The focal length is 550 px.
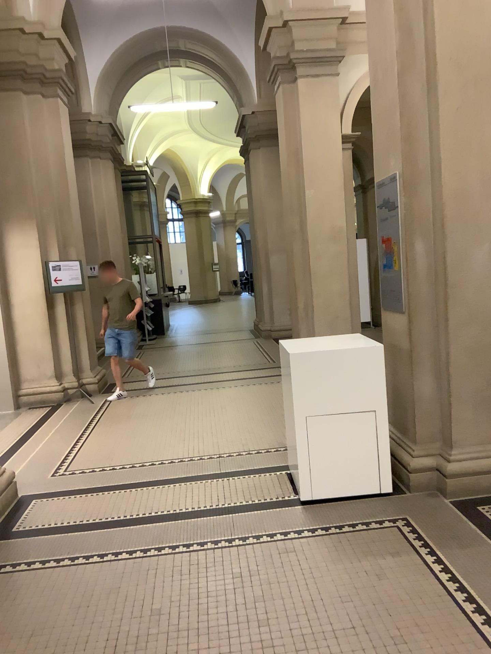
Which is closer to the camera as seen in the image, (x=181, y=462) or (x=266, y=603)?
(x=266, y=603)

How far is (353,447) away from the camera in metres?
3.51

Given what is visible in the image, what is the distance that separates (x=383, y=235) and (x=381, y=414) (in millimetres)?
1301

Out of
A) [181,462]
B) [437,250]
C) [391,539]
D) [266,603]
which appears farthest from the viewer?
[181,462]

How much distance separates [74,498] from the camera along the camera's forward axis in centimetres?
387

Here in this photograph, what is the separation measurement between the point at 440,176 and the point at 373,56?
944 mm

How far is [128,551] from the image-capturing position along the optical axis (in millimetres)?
3064

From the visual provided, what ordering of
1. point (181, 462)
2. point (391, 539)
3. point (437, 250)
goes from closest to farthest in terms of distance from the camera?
point (391, 539), point (437, 250), point (181, 462)

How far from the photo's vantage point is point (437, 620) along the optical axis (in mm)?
2301

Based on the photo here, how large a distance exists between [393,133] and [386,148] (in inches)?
5.1

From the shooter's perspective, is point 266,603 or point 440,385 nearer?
point 266,603

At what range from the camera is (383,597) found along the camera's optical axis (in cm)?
248

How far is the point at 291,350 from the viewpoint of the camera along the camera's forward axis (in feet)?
11.5

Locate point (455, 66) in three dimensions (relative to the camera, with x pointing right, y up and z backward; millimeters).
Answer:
(1252, 1553, -3275)

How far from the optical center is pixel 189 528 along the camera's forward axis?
10.8 feet

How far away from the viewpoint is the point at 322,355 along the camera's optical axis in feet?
11.3

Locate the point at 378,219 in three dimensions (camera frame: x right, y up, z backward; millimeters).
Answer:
(957, 765, -3959)

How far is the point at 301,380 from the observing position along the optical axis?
11.2 feet

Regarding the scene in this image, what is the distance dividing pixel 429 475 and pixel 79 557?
7.22ft

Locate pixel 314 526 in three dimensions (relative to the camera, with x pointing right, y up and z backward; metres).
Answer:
(0.40, -1.18, -3.19)

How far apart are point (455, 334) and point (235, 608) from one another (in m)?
2.05

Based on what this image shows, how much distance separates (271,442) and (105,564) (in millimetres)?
2079
